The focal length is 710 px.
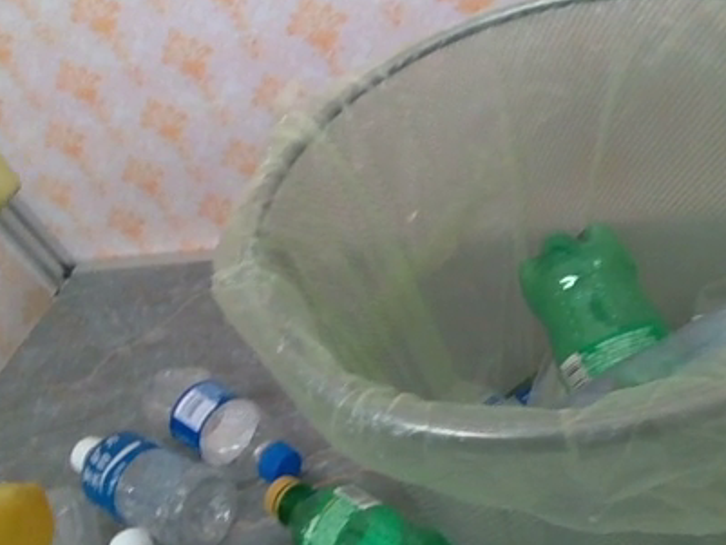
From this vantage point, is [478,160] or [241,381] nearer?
[478,160]

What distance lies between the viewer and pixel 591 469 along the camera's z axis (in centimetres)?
18.9

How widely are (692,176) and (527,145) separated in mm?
92

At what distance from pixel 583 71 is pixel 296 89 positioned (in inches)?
14.15

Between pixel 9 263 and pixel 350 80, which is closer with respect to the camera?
pixel 350 80

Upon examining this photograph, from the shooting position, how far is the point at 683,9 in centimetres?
32.4

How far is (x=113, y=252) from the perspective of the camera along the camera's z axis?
942 millimetres

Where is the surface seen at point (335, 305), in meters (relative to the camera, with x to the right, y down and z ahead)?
(-0.013, 0.016, 0.356)

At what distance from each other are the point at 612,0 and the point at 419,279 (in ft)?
0.599

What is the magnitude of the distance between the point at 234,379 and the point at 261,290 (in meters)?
0.419

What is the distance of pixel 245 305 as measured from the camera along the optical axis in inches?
10.56

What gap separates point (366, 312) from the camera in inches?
15.03

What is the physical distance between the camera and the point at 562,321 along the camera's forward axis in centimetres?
36.5

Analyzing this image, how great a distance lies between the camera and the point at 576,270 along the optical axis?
14.44 inches

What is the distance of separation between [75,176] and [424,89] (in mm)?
607

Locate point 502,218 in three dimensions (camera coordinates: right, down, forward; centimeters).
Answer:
(8.6, -3.4, 43.1)

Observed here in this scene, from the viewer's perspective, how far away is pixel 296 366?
0.779ft

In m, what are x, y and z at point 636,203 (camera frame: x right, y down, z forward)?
(0.163, -0.041, 0.412)

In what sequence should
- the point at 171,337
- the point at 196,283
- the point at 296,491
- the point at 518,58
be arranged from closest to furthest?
the point at 518,58
the point at 296,491
the point at 171,337
the point at 196,283

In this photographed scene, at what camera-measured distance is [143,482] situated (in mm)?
537

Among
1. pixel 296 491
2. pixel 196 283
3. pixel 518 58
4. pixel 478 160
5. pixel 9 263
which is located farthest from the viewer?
pixel 9 263

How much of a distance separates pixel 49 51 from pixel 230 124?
0.195m

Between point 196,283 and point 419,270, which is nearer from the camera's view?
point 419,270
